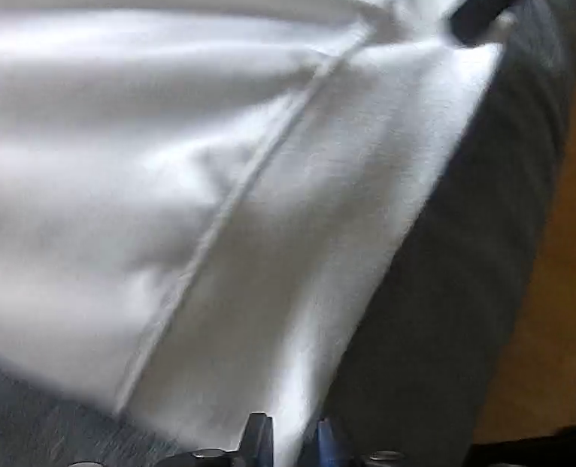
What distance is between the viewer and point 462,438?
0.21m

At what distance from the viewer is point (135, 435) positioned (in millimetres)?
183

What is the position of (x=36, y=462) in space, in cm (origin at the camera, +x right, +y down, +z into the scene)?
(-9.4, 8.3, 18.1)

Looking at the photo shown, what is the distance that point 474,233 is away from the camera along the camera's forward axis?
260 millimetres

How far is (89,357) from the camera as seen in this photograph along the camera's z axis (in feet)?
0.62

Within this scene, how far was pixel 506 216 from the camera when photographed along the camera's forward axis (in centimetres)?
27.0

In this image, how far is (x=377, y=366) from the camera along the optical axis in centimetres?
22.0

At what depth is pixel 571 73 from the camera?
1.116 feet

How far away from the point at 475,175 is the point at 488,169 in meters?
0.01

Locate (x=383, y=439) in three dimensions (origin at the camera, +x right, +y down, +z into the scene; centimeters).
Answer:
(3.7, 8.0, 20.6)

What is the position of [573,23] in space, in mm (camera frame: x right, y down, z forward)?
(210, -164, 362)

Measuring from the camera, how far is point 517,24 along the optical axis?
13.02 inches

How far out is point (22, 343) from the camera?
196 mm
